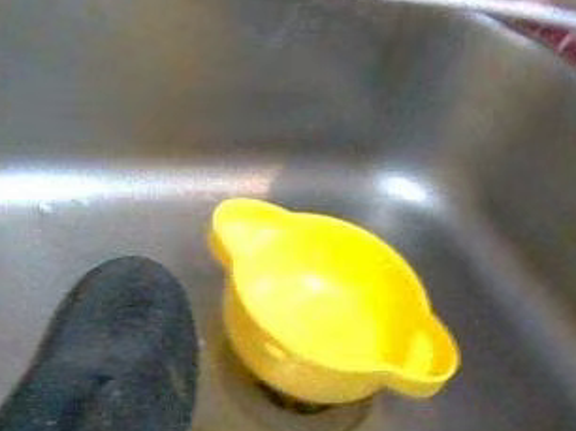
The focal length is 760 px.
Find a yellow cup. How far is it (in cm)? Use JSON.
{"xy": [328, 317], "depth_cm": 40.9}
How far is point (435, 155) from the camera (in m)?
0.552
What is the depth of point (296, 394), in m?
0.378
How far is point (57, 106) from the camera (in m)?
0.394
